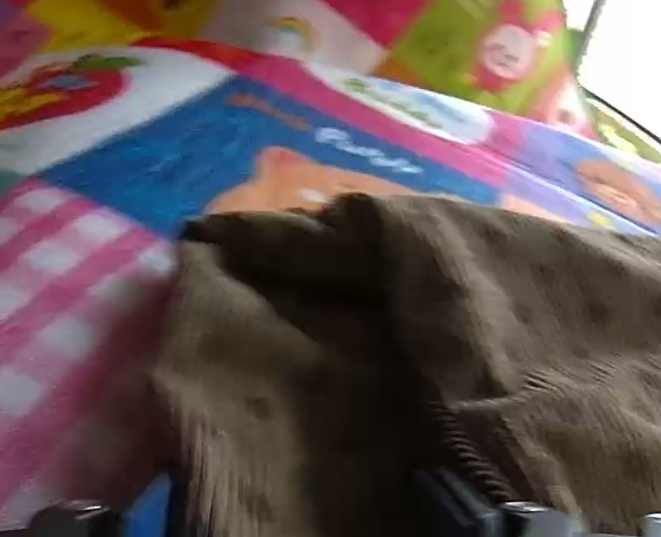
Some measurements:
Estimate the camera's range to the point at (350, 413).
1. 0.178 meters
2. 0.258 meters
1
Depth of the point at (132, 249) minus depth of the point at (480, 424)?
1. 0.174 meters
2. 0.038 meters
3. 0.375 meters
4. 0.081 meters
4
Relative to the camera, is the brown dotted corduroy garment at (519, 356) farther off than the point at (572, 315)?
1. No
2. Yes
1
